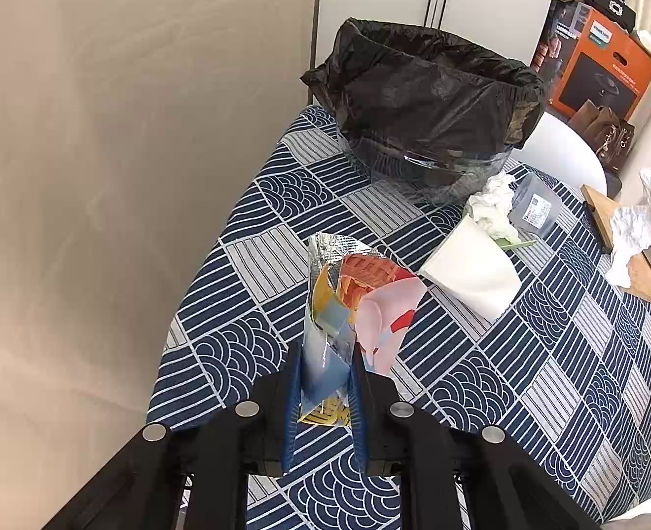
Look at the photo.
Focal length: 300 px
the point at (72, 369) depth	28.6 centimeters
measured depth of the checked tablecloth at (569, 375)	24.6 centimeters
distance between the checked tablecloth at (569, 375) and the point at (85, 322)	61.5 centimeters
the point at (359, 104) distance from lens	26.0 centimeters
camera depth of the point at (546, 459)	19.6 centimeters
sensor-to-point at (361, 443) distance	7.2 centimeters
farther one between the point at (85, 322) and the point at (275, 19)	the point at (275, 19)
